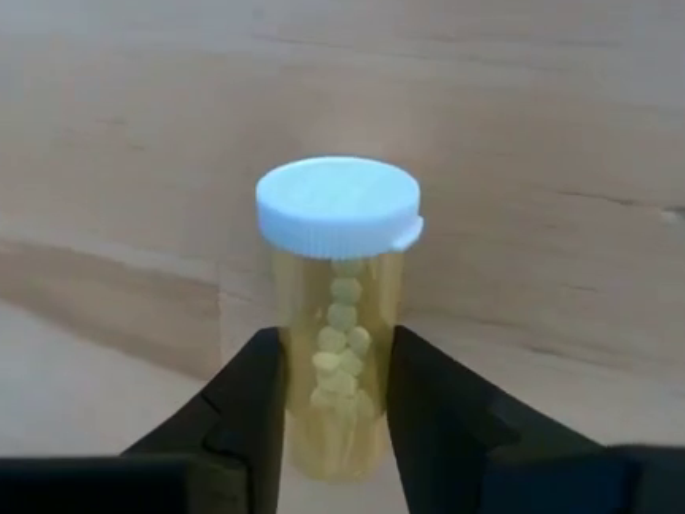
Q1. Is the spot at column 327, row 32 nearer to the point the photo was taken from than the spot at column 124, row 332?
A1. yes

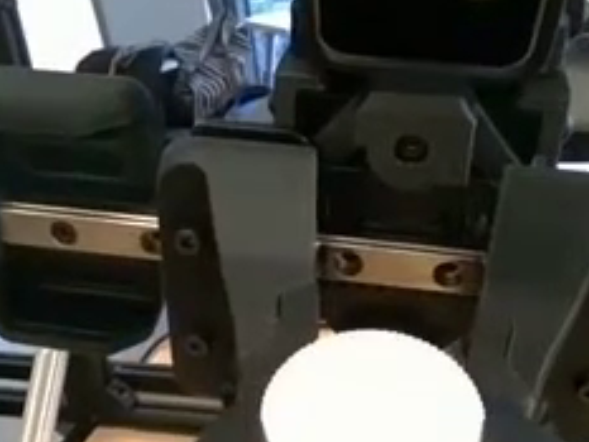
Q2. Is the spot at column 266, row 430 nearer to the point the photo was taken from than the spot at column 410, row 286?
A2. yes

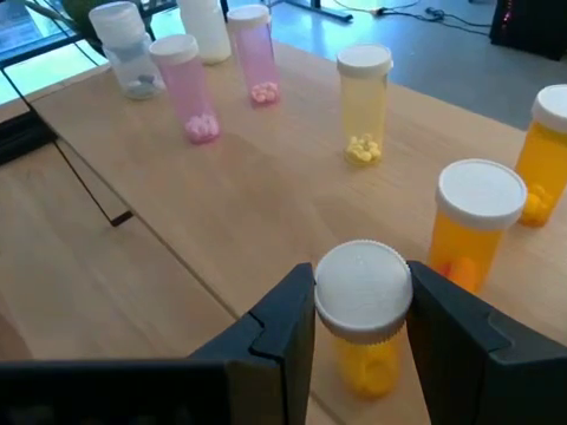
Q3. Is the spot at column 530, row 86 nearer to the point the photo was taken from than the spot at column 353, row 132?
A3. no

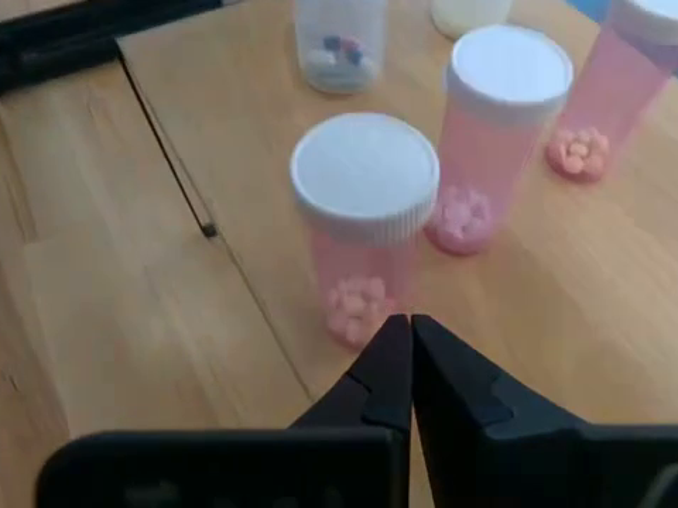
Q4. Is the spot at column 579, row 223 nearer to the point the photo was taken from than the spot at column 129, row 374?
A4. yes

